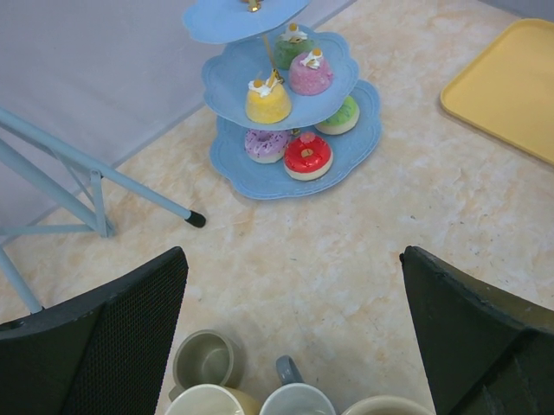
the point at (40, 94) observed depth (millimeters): 552
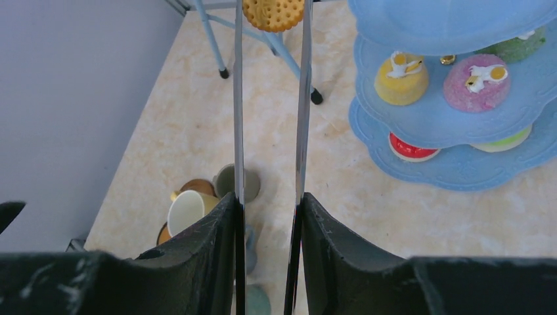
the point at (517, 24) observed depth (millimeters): 178
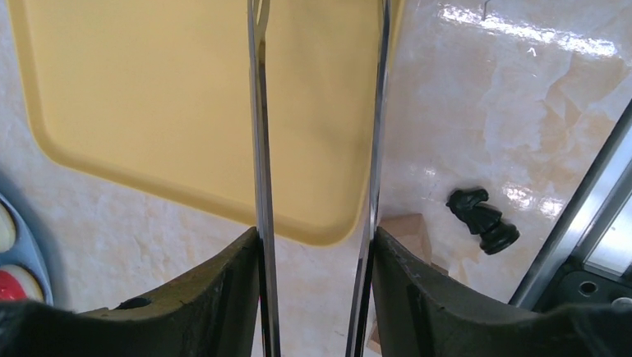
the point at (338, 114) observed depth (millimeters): 234
